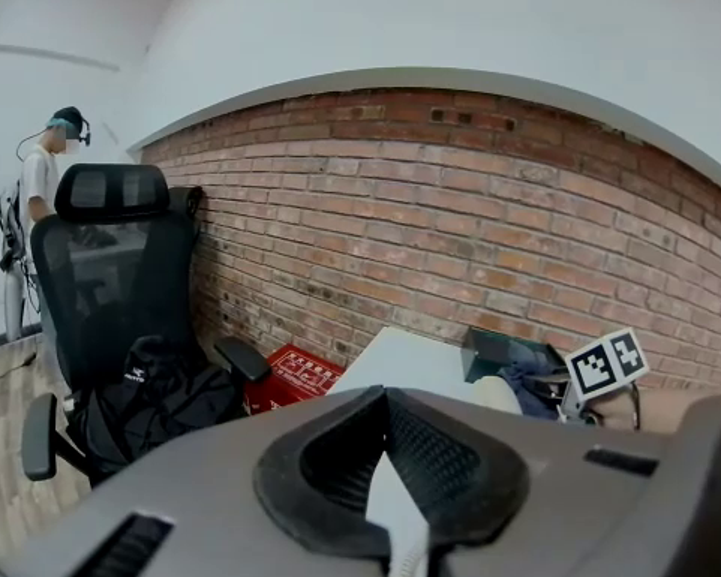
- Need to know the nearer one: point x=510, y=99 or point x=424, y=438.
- Checking point x=510, y=99 against point x=424, y=438, the one with less depth is point x=424, y=438.
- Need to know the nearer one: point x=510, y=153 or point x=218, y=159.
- Comparing point x=510, y=153 and point x=218, y=159, the smaller distance from the camera belongs to point x=510, y=153.
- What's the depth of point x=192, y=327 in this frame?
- Looking through the camera, point x=192, y=327 is about 0.748m away.
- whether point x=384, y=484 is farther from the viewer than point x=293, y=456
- yes
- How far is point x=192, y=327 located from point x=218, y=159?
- The 3D distance between point x=192, y=327 and point x=218, y=159 comes to 0.760m.
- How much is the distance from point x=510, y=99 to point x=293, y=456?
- The distance separating point x=510, y=99 and point x=293, y=456 is roughly 0.759m.
